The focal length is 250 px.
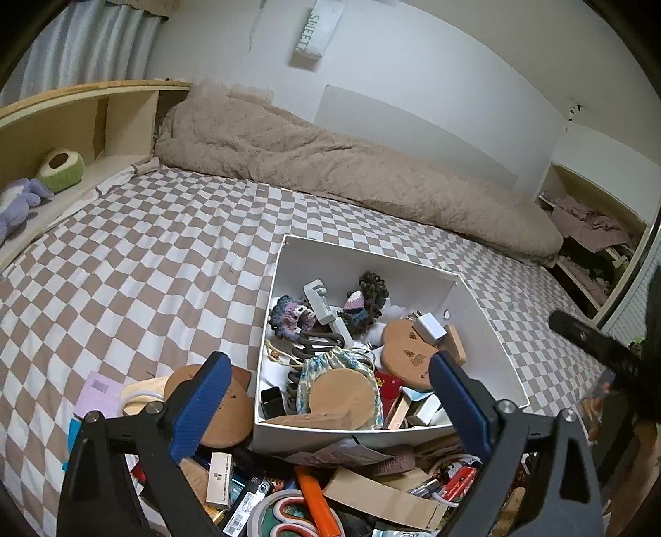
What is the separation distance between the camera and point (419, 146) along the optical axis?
1007mm

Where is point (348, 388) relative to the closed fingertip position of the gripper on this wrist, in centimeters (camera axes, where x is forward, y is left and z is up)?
(10.6, -2.0, -7.0)

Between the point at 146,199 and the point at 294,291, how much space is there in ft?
1.528

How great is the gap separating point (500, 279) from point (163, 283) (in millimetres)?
953

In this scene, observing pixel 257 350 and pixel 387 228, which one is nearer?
pixel 257 350

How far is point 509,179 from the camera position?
1.091m

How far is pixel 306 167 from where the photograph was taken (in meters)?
0.782

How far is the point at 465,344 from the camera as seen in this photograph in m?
0.355

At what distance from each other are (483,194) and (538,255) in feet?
1.468

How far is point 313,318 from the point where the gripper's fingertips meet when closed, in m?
0.216

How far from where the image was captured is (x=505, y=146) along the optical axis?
97.6 cm

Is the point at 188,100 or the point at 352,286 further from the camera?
the point at 188,100

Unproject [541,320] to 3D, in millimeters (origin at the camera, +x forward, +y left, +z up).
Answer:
(615, -712, -125)

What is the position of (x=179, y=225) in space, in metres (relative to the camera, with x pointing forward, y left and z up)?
(0.463, 0.313, 0.123)

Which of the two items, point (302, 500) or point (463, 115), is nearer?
point (302, 500)

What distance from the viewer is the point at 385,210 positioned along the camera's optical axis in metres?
0.859

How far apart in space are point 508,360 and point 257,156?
0.838 m

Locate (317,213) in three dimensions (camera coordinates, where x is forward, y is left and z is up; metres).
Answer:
(0.692, 0.028, 0.194)

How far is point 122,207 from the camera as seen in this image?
42.9cm

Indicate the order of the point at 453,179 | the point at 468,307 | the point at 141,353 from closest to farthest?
1. the point at 141,353
2. the point at 468,307
3. the point at 453,179

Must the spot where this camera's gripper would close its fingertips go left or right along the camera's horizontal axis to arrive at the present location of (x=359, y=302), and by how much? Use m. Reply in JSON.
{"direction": "right", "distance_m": 0.048}

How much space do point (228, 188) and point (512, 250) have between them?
3.833 ft

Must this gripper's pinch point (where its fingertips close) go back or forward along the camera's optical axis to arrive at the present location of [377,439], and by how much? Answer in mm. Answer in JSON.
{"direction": "forward", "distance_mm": 40}

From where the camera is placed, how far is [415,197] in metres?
0.840

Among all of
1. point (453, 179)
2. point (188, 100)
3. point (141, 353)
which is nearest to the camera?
point (141, 353)

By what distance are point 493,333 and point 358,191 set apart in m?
0.665

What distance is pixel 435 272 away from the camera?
1.301ft
